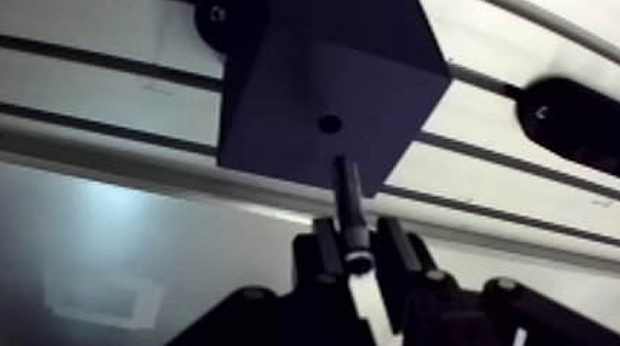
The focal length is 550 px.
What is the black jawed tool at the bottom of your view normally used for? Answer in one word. Gripping
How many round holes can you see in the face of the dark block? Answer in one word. One
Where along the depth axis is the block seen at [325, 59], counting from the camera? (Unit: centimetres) ~19.6cm
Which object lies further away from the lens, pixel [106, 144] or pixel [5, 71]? pixel [106, 144]
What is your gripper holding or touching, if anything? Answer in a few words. A dark cylindrical rod
